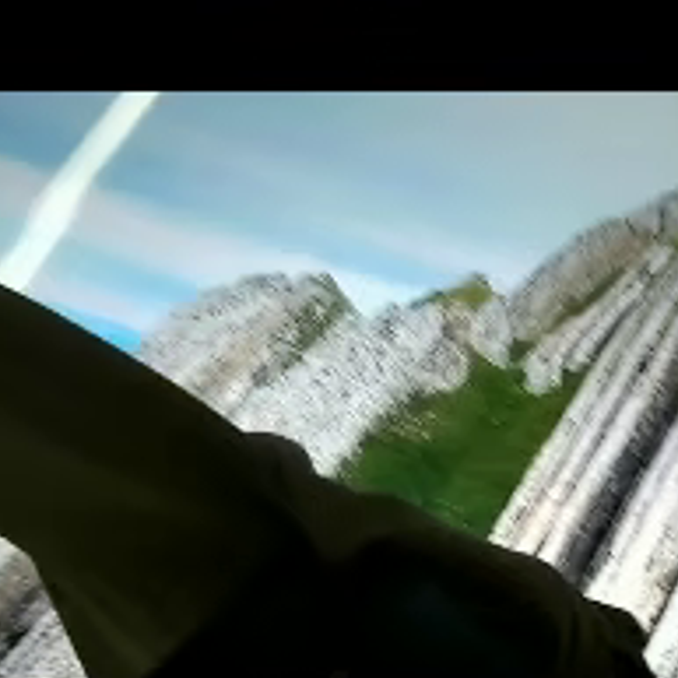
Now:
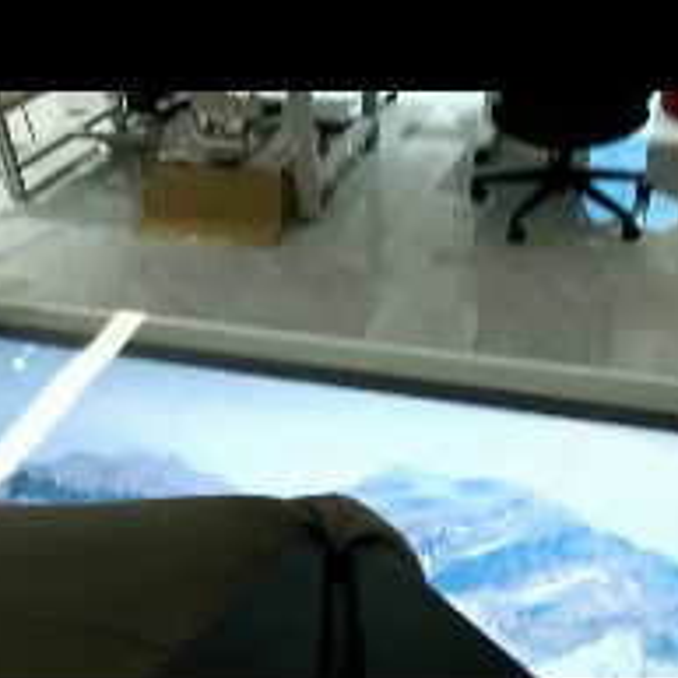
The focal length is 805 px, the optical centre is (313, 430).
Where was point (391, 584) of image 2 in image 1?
on the gripper
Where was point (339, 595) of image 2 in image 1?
on the gripper
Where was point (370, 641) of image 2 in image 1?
on the gripper
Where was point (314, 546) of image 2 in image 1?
on the gripper
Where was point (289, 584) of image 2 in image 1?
on the gripper
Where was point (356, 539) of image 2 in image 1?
on the gripper
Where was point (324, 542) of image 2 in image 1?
on the gripper
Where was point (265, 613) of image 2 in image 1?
on the gripper
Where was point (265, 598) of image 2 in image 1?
on the gripper
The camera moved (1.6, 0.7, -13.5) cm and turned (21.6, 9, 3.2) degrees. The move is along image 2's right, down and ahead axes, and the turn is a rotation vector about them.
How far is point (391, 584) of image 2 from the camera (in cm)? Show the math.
Match in image 1: it moves with the camera, so can't triangulate
Estimated depth ≈ 13.3 cm
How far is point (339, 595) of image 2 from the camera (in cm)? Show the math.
Match in image 1: it moves with the camera, so can't triangulate
Estimated depth ≈ 14.7 cm
